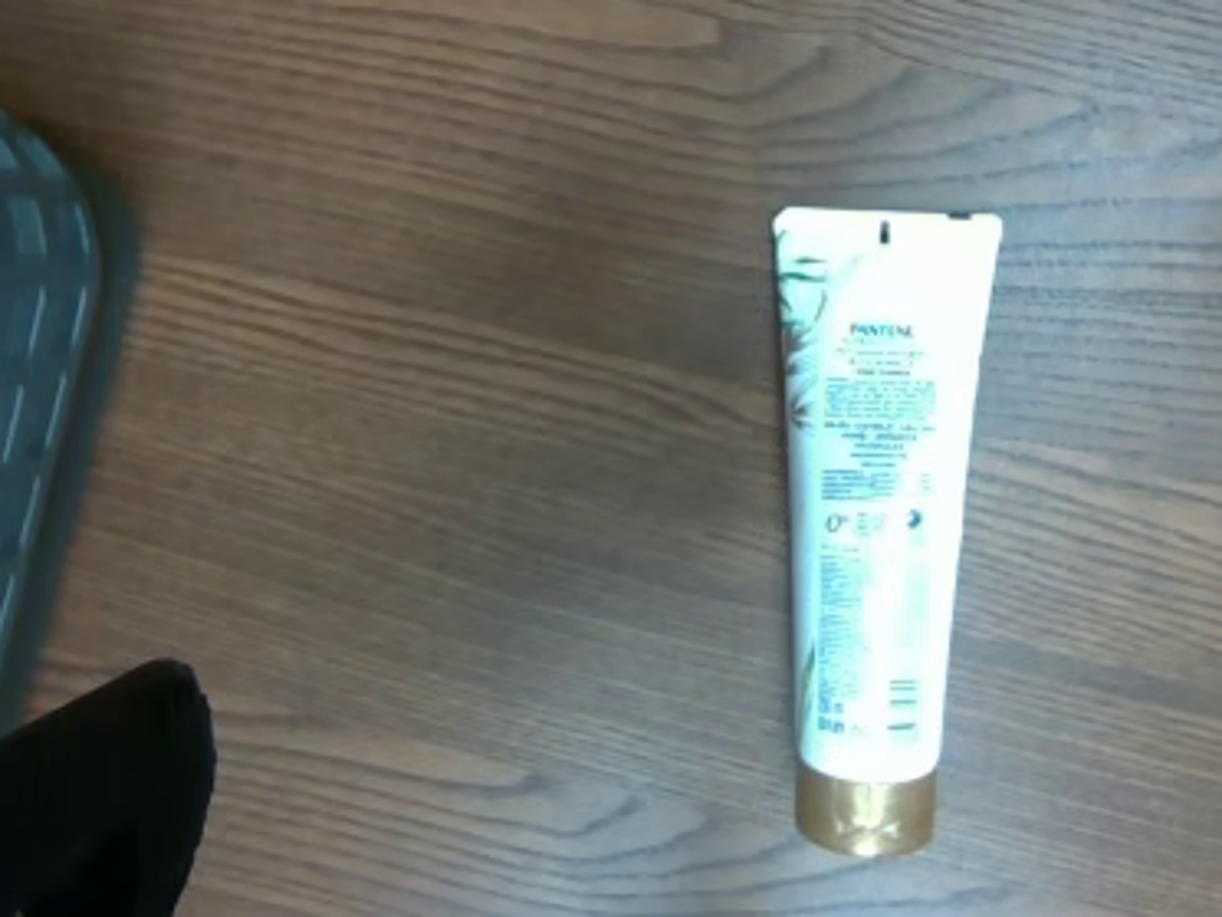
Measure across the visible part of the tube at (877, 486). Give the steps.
Real size ≈ 21.6 cm
Edge pixels: (862, 856), (889, 215)
Size in the image = √((889 - 862)² + (856 - 215)²) = 642 px
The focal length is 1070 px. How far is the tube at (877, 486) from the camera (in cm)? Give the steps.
Depth = focal length · real size / size in the image = 1070 · 21.6 / 642 = 36.0 cm
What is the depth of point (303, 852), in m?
0.418
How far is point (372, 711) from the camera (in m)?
0.409
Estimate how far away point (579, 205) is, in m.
0.383
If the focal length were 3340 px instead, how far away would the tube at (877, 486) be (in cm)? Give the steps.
Depth = focal length · real size / size in the image = 3340 · 21.6 / 642 = 112.4 cm
